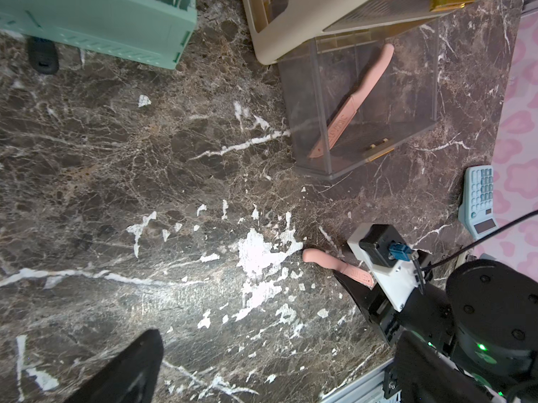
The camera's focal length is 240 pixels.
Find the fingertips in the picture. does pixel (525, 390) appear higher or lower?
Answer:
lower
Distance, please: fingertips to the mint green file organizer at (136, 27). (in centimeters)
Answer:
18.0 centimetres
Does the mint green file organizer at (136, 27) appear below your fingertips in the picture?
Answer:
no
